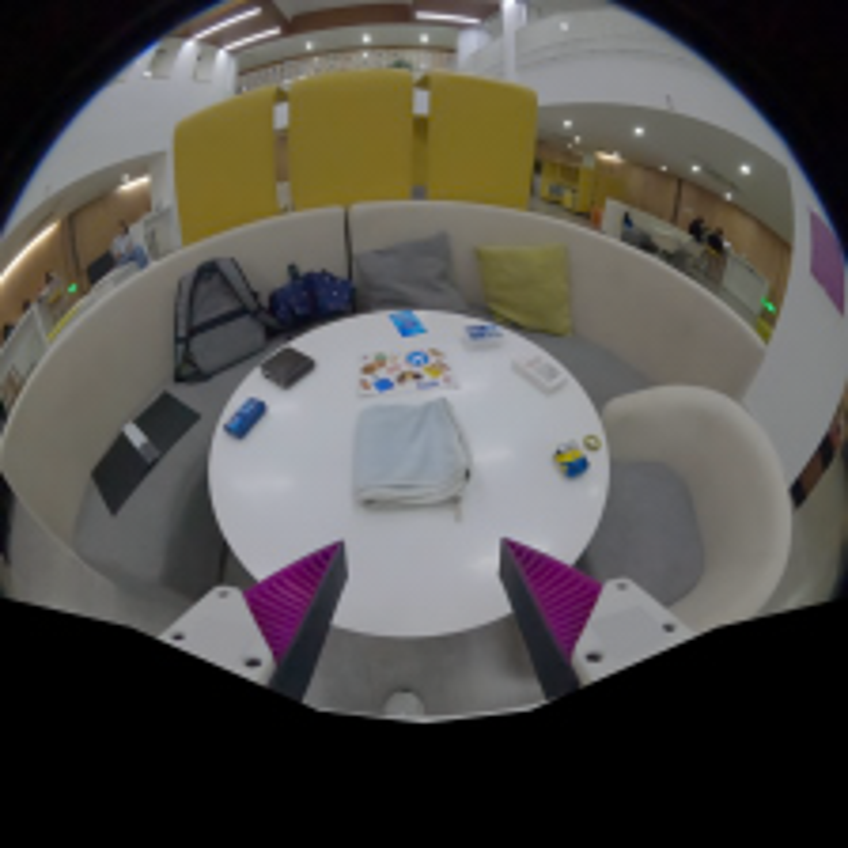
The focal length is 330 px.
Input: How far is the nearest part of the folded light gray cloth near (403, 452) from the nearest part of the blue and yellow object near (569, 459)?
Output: 6.7 inches
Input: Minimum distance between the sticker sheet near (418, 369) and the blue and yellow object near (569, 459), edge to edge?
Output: 10.5 inches
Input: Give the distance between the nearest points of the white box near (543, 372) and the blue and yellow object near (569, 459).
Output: 6.3 inches
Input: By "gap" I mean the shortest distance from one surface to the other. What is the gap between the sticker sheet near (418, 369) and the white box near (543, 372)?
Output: 5.7 inches
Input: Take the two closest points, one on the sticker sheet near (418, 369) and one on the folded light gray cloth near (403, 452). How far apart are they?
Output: 2.7 inches
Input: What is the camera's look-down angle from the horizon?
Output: 48°
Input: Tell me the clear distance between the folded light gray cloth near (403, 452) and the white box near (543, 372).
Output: 9.1 inches
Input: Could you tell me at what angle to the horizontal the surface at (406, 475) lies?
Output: 2°
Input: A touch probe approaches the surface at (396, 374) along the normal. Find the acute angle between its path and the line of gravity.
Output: 1°
